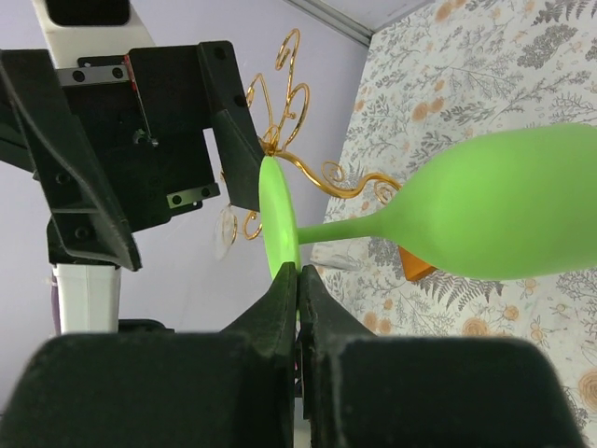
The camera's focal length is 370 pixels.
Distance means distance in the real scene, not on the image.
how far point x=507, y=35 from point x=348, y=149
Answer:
approx 40 cm
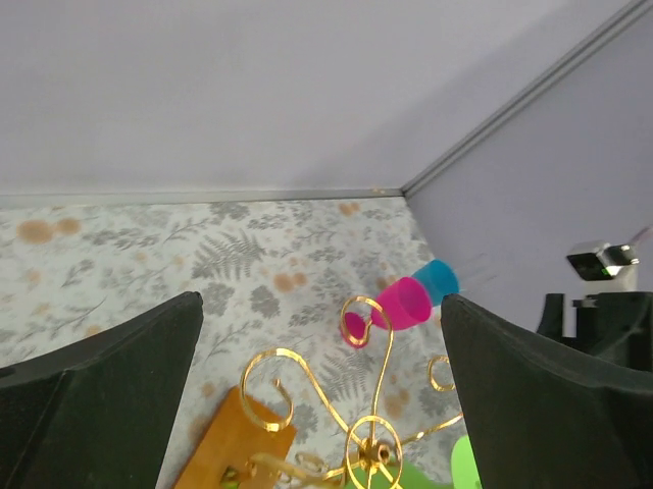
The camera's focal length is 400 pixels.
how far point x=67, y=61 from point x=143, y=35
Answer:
approx 8 cm
